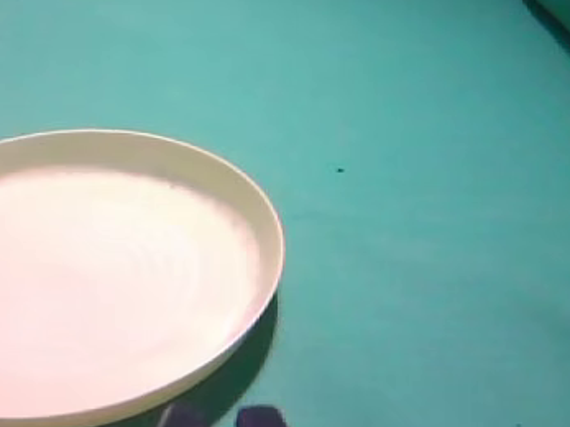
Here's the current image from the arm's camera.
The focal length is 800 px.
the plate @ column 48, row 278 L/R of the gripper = Left
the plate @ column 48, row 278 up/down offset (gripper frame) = Down 0.09 meters
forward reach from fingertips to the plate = 0.21 meters
